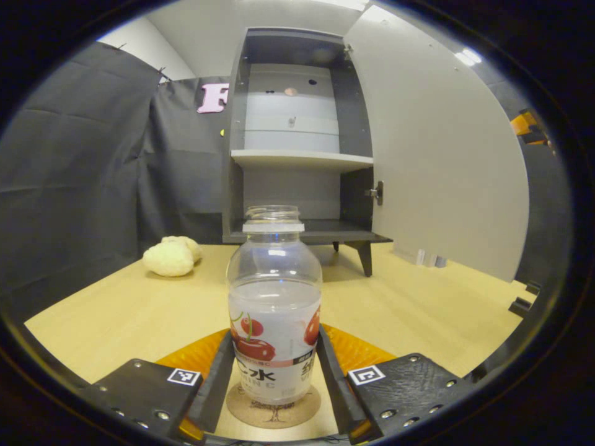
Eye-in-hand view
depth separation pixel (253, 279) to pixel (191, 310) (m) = 0.197
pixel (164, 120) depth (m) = 0.929
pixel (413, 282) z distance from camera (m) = 0.441
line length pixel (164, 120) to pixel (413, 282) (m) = 1.592
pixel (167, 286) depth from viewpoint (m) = 0.386
